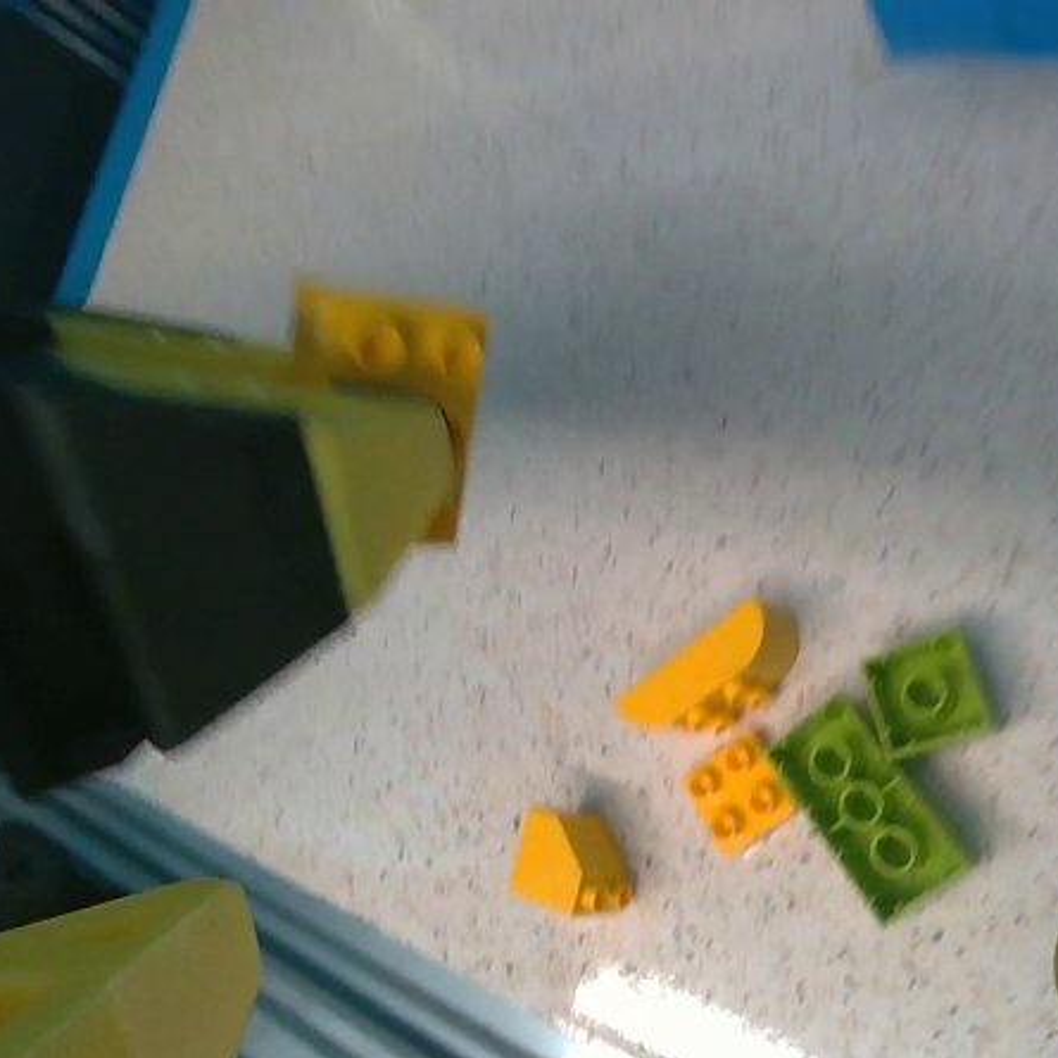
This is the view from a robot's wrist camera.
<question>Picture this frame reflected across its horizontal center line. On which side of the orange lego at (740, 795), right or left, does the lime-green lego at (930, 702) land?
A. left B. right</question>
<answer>B. right</answer>
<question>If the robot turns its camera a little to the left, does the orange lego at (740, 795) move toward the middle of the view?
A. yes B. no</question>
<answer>B. no</answer>
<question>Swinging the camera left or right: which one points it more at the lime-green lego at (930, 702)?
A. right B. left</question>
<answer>A. right</answer>
